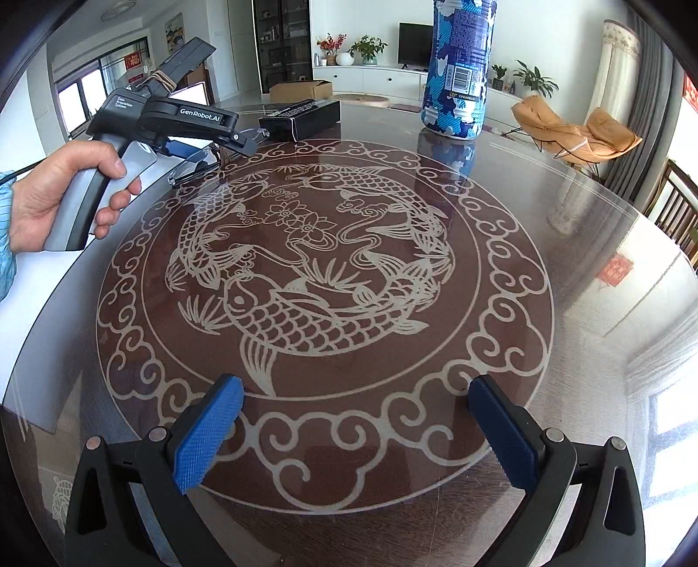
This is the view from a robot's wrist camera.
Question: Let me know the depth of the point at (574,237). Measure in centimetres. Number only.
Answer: 18.6

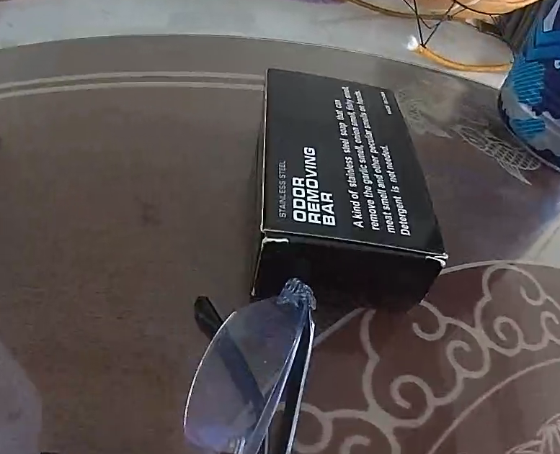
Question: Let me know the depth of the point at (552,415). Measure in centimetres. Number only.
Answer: 14.0

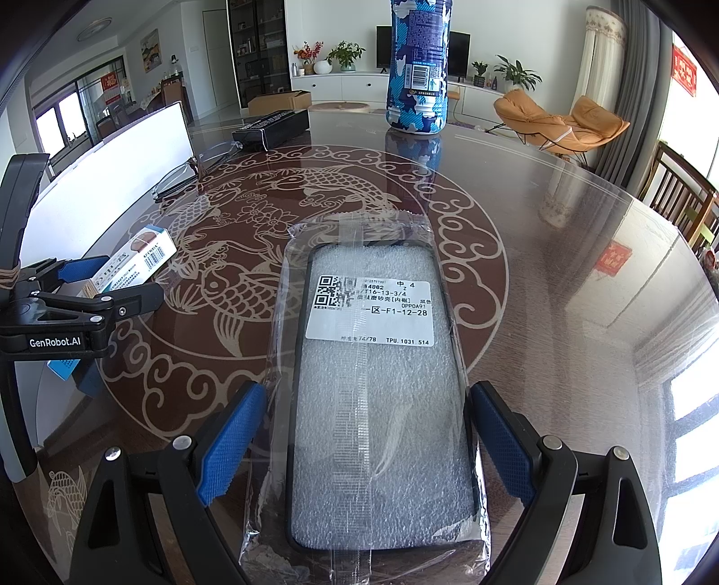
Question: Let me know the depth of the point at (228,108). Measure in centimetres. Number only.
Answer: 309.2

